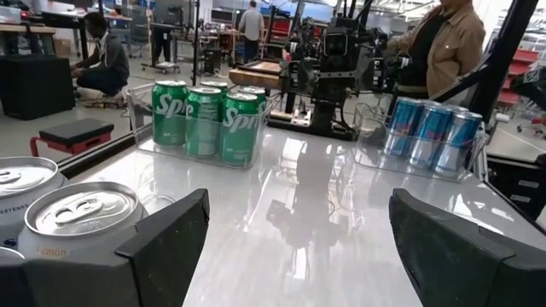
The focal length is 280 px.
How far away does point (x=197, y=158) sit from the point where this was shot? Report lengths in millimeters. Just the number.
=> 522
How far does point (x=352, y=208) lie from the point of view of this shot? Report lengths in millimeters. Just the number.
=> 445
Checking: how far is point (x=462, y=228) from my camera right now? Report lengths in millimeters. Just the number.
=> 72
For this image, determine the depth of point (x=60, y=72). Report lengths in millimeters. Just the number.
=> 3005
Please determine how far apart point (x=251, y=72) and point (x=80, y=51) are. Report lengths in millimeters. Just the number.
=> 3131
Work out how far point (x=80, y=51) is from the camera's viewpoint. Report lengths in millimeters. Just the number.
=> 3694
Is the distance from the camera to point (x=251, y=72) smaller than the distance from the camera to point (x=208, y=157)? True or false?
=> False
